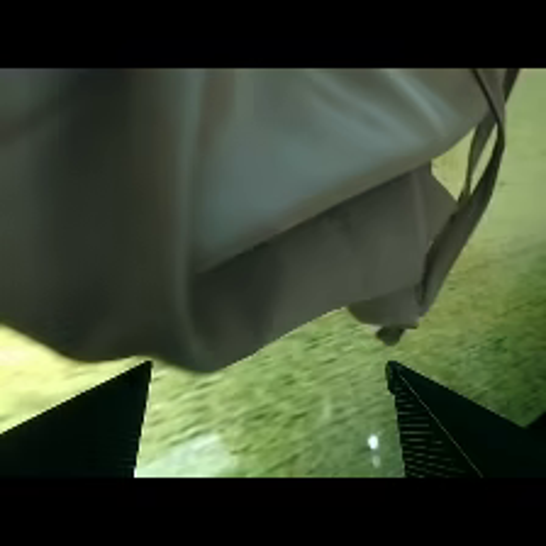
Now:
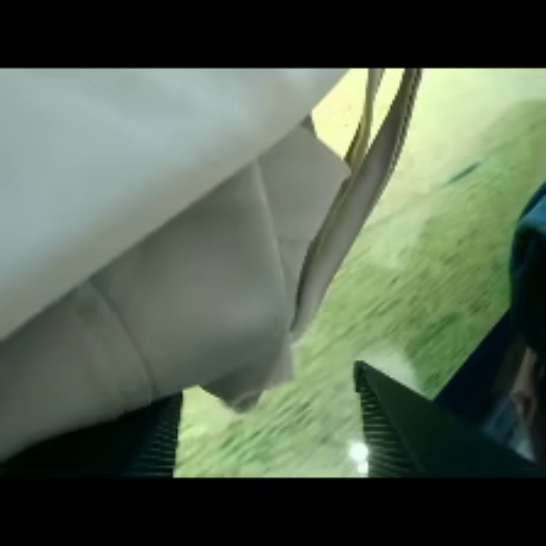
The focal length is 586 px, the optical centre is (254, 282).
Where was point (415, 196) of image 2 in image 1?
[506, 245]
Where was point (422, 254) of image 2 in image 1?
[514, 290]
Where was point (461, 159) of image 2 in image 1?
[543, 229]
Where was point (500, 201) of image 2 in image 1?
out of view
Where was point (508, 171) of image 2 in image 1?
out of view
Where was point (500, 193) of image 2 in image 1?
out of view
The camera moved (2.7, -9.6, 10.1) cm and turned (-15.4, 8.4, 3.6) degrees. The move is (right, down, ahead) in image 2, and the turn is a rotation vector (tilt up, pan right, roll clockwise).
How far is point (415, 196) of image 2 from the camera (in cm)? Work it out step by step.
Same point in image 1: (506, 245)
Lens distortion: small
Corrected for the turn = (506, 245) rotated by (15.4, -8.4, -3.6) degrees = (413, 73)
Parallax in y = 73 − 196 = -123 px
Pixels from centre = 73 − 282 = -209 px
Depth = (focal length × move down − pixels from centre × move ahead) / parallax = (586 × (-9.6) − (-209) × 10.1) / (-123) = (-5625.6 − (-2110.9)) / (-123) = -3514.7 / (-123) = 28.6 cm
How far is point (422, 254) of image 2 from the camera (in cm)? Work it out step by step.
Same point in image 1: (514, 290)
Lens distortion: small
Corrected for the turn = (514, 290) rotated by (15.4, -8.4, -3.6) degrees = (419, 119)
Parallax in y = 119 − 254 = -135 px
Pixels from centre = 119 − 282 = -163 px
Depth = (focal length × move down − pixels from centre × move ahead) / parallax = (586 × (-9.6) − (-163) × 10.1) / (-135) = (-5625.6 − (-1646.3)) / (-135) = -3979.3 / (-135) = 29.5 cm
